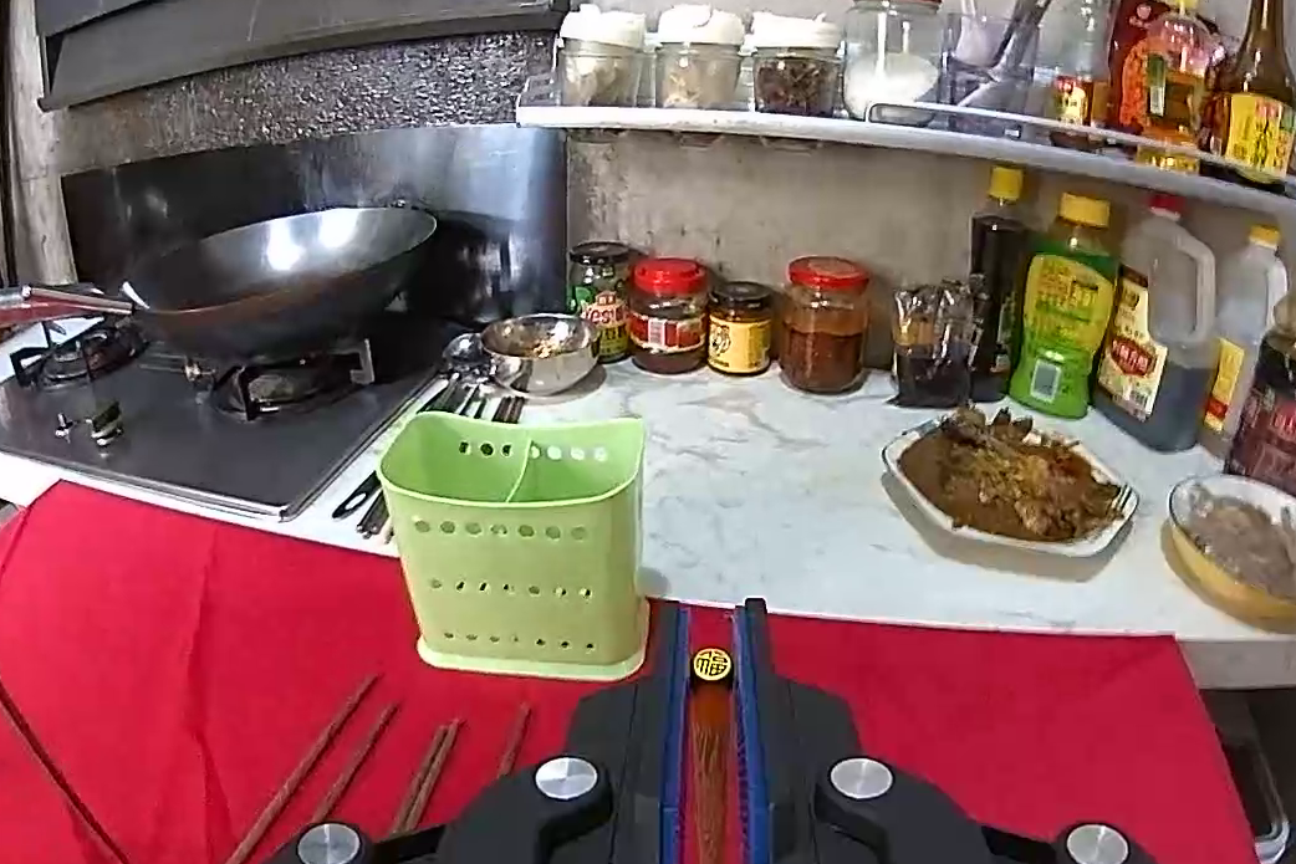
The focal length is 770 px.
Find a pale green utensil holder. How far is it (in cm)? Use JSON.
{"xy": [519, 542], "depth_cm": 39.5}
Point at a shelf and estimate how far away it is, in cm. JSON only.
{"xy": [898, 128], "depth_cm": 62.6}
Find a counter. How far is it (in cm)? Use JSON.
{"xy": [774, 485], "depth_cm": 64.9}
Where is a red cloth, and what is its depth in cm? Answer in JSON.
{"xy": [202, 623], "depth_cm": 44.5}
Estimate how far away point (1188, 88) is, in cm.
57.6
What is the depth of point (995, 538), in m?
0.537
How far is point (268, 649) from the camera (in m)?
0.434
